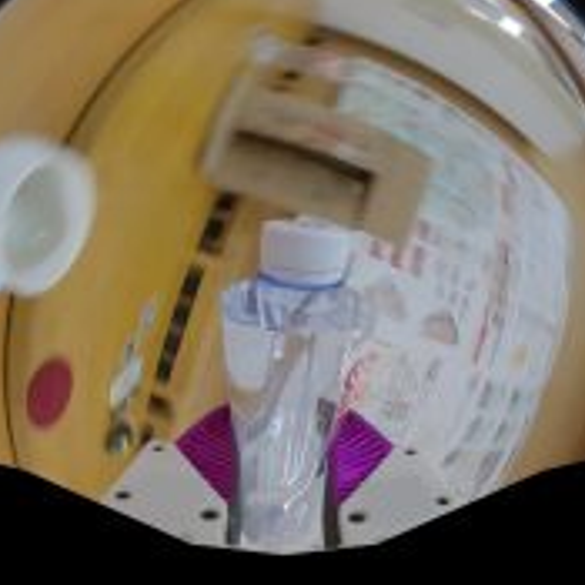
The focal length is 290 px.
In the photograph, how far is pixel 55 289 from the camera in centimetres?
19.5

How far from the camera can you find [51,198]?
0.459 feet

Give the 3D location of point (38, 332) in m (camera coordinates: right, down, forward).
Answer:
(-0.224, 0.036, 0.181)

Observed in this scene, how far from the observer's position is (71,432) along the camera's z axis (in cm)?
26.1

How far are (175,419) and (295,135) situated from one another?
0.71 m

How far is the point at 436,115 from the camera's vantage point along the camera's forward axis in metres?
0.75

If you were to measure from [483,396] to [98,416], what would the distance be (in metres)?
1.02

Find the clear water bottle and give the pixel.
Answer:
(285,369)

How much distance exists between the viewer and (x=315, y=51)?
1.540 feet

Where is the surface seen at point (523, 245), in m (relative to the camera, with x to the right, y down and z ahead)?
(0.829, -0.164, 0.788)

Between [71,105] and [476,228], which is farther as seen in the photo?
[476,228]

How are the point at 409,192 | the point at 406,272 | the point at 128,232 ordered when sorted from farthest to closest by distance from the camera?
the point at 406,272
the point at 409,192
the point at 128,232

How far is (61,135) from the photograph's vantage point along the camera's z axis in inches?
6.61

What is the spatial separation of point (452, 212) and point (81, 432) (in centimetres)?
99.2

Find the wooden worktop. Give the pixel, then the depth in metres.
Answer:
[145,118], 0.231 metres

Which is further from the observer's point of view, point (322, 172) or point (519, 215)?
point (519, 215)

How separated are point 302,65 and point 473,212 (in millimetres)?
647

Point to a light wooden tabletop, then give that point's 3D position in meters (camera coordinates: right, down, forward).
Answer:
[111, 85], at (-0.169, -0.196, 0.179)

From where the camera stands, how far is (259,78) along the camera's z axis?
502 millimetres

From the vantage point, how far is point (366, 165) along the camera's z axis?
493 mm

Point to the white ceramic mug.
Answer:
(18,225)
